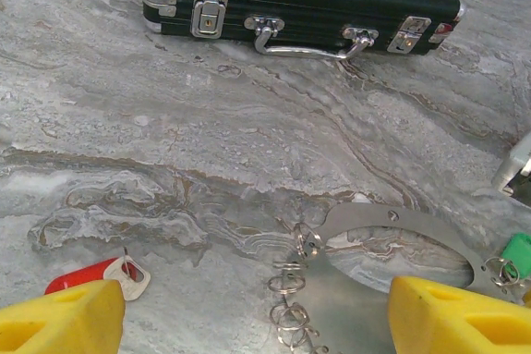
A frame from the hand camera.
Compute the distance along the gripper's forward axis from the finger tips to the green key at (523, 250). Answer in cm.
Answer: 16.0 centimeters
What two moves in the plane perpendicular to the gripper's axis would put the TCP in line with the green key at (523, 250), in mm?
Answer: right 214 millimeters, down 114 millimeters
